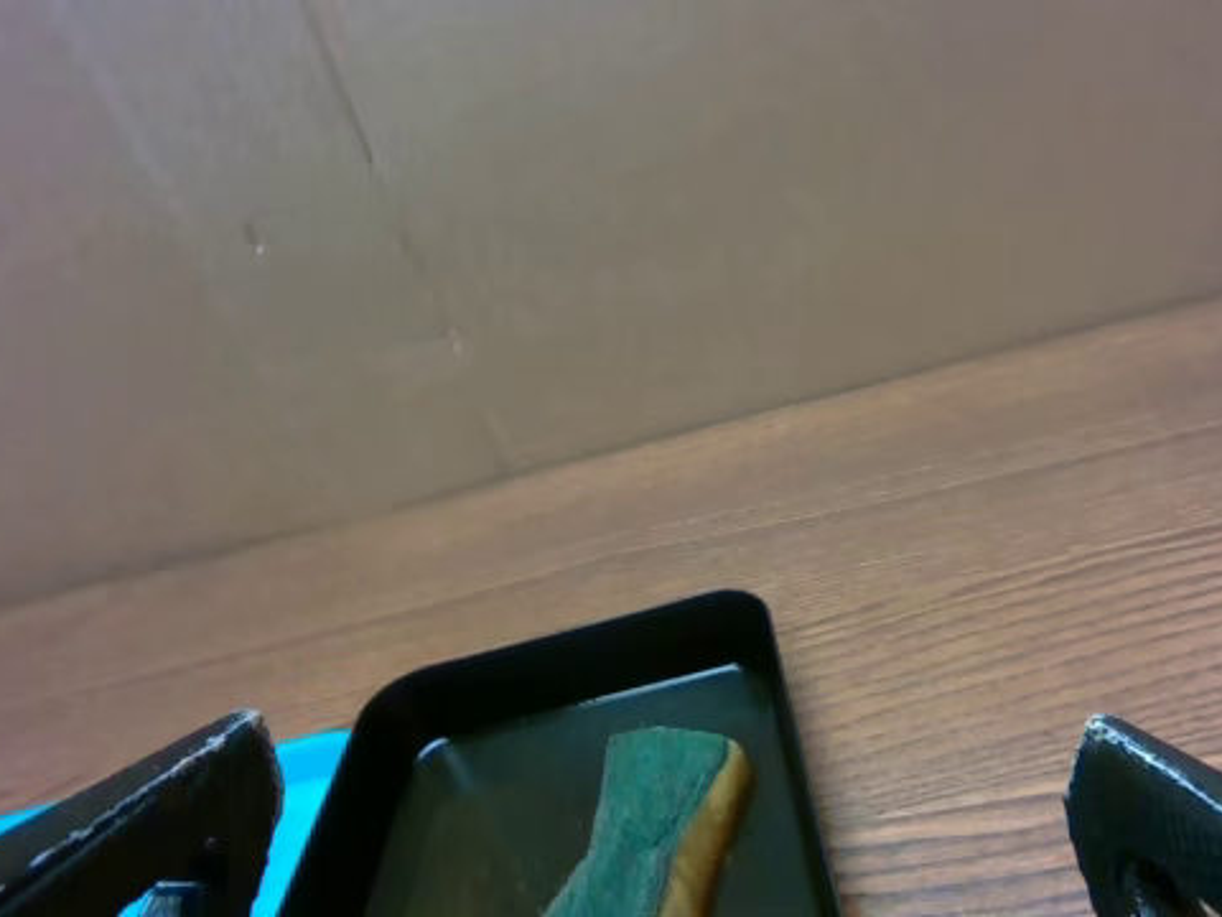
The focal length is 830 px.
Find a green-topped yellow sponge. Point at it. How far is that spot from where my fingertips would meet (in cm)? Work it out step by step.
Where the fingertips would meet: pixel (668, 758), depth ≈ 9.5 cm
Green-topped yellow sponge: pixel (673, 767), depth ≈ 29.9 cm
Ahead = object depth − fingertip depth = 29.9 − 9.5 = 20.4 cm
Right of the fingertips ≈ 0.1 cm
Down from the fingertips ≈ 7.8 cm
Distance = √(ahead² + right² + down²) = √(20.4² + 0.1² + 7.8²) = 21.8 cm
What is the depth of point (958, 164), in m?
0.546
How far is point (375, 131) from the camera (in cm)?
53.5
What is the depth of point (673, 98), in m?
0.526
